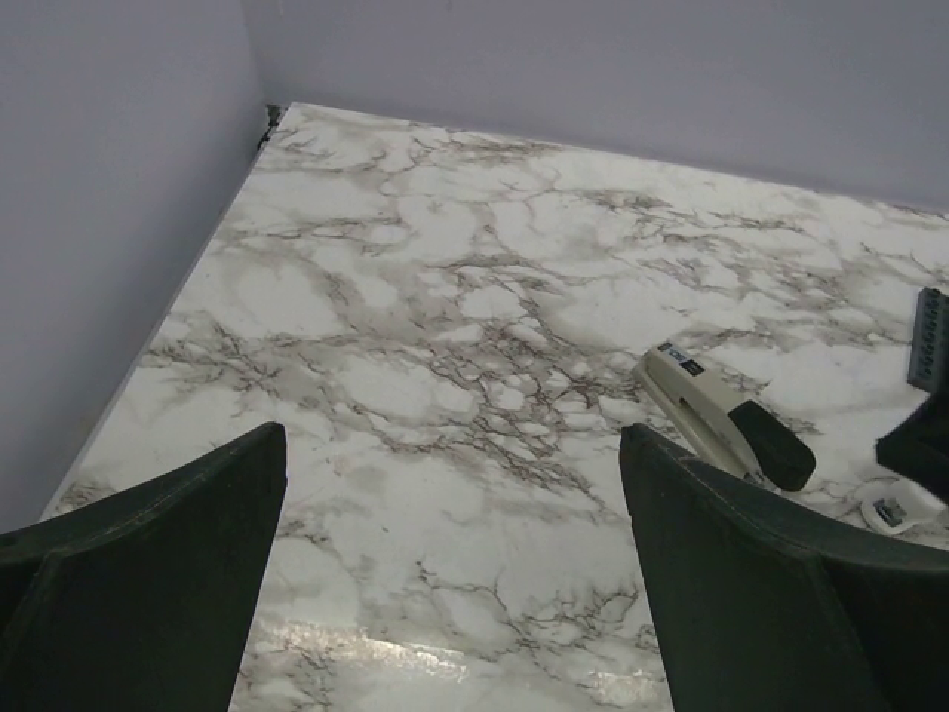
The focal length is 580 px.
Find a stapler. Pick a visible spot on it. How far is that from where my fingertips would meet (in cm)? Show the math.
Where the fingertips would meet: pixel (453, 436), depth ≈ 14.9 cm
Stapler: pixel (733, 433), depth ≈ 41.6 cm
Forward = object depth − fingertip depth = 41.6 − 14.9 = 26.7 cm
Right of the fingertips ≈ 19.0 cm
Down from the fingertips ≈ 3.2 cm
Straight-line distance = √(forward² + right² + down²) = √(26.7² + 19.0² + 3.2²) = 32.9 cm
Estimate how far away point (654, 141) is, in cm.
65.2
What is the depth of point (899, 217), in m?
0.641
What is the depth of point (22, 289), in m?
0.374
